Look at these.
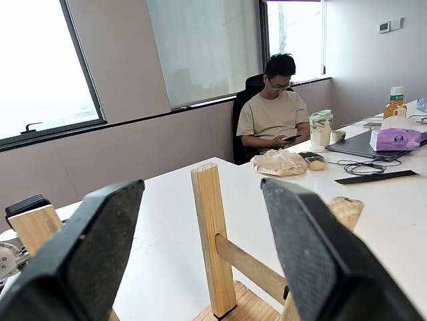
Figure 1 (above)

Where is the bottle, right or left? Right
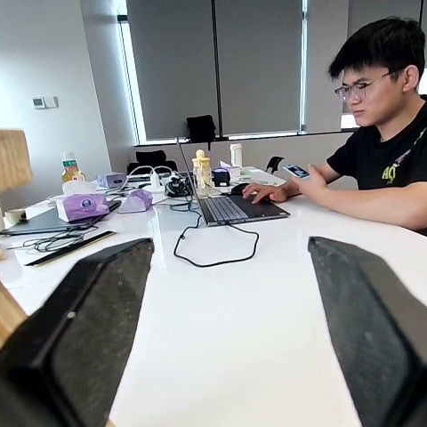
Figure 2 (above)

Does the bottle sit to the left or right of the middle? Left
